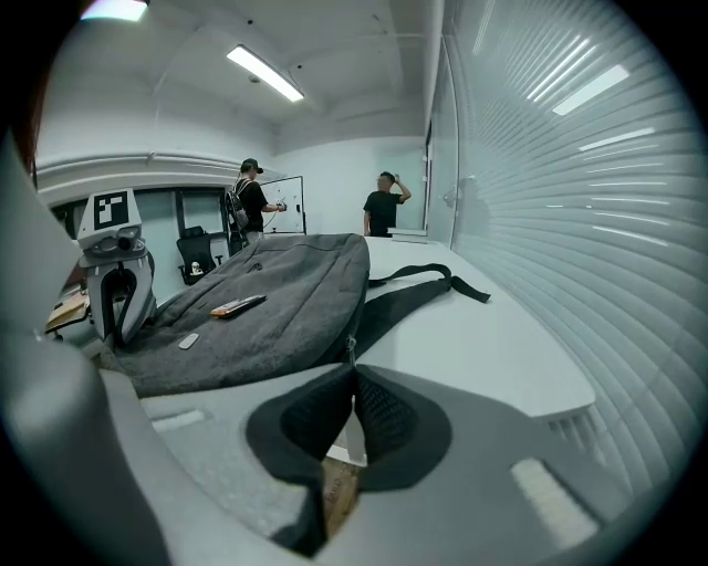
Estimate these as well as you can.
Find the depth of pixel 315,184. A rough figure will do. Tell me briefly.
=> Close to 310 centimetres.
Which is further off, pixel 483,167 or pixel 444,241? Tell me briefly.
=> That would be pixel 444,241.
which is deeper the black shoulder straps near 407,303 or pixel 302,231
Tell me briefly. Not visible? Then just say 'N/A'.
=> Pixel 302,231.
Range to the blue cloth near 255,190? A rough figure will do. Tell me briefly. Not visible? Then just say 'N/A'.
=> N/A
